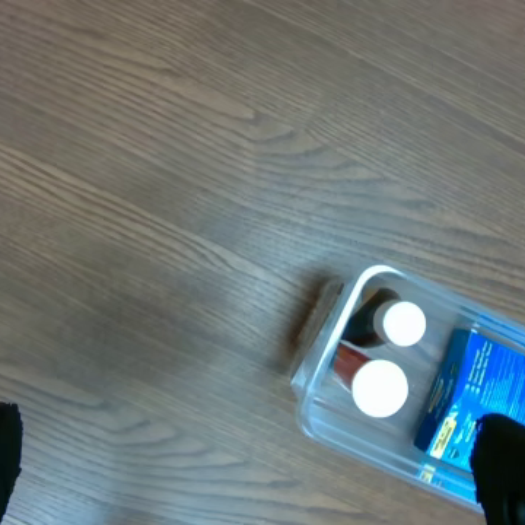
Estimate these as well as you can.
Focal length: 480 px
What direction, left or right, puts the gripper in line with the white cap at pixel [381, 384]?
right
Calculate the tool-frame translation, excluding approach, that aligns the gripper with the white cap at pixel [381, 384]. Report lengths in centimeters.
right: 8.1 cm, down: 11.7 cm
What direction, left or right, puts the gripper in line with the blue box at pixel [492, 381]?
right
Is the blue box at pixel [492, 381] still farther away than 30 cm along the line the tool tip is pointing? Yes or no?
no
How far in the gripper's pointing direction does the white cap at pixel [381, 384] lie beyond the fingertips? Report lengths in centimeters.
about 15.2 cm
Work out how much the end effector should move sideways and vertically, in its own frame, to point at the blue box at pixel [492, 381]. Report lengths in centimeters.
right: 21.0 cm, down: 19.4 cm
